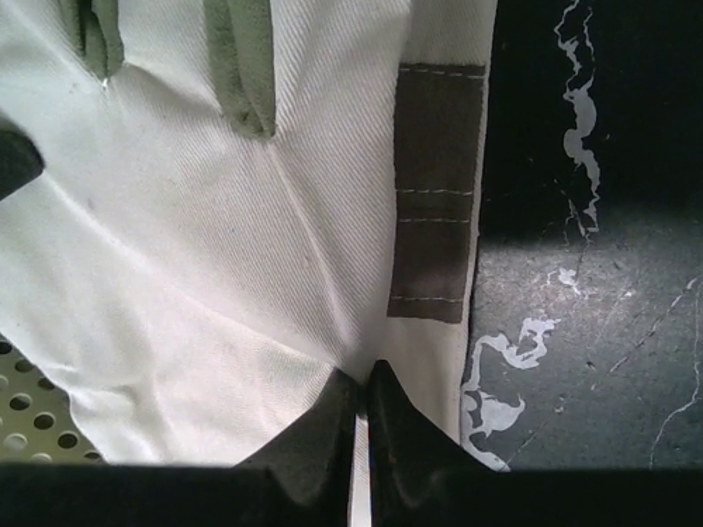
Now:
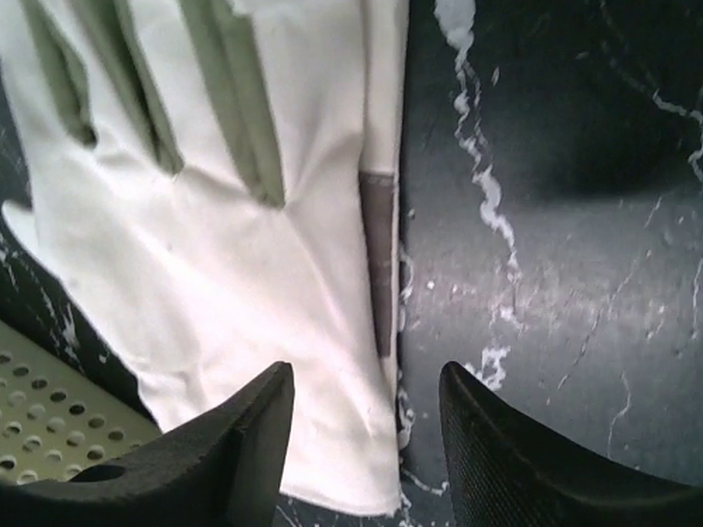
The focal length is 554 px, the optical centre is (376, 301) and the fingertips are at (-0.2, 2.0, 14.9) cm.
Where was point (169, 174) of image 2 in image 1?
[97, 76]
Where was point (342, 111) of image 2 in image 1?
out of view
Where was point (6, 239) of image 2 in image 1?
out of view
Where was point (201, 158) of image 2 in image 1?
[155, 46]
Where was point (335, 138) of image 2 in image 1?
[365, 18]
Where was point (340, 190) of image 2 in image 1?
[366, 109]
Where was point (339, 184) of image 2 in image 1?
[365, 99]
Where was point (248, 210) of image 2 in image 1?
[216, 139]
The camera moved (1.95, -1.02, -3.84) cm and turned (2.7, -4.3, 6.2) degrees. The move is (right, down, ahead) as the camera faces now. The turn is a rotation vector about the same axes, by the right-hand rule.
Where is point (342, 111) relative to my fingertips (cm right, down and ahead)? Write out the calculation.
Same point in image 1: out of view, so can't triangulate
Depth ≈ 15.9 cm
Right of the camera = (x - centre x) · depth / focal length = (342 - 376) · 15.9 / 554 = -1.0 cm
Down from the camera = (y - centre y) · depth / focal length = (111 - 301) · 15.9 / 554 = -5.5 cm
Offset = (right, down, depth) - fingertips = (-1.0, -5.5, 15.9) - (-0.2, 2.0, 14.9) = (-0.8, -7.5, 1.0) cm
Between the fingers? no
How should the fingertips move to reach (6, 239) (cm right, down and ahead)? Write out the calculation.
Same point in image 1: out of view, so can't triangulate
Depth ≈ 30.6 cm
Right of the camera ≈ -20.8 cm
Down from the camera ≈ -3.5 cm
Offset = (right, down, depth) - fingertips = (-20.8, -3.5, 30.6) - (-0.2, 2.0, 14.9) = (-20.6, -5.5, 15.7) cm
Between the fingers? no
